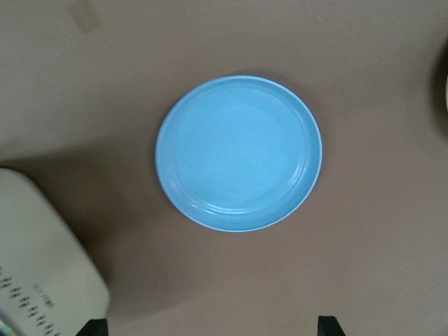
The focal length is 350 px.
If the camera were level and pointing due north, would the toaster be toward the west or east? West
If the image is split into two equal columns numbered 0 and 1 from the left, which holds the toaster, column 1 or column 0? Column 0
